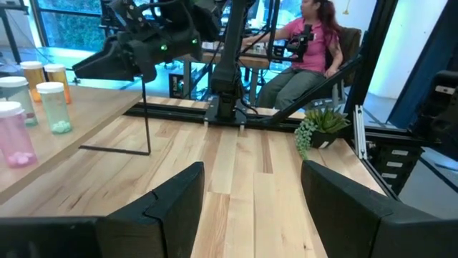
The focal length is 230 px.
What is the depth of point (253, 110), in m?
0.755
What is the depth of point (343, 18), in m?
3.510
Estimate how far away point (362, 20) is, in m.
3.492
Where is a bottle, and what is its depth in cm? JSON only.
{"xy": [16, 147], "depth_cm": 23.2}
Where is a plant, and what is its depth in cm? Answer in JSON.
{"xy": [326, 121], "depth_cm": 58.4}
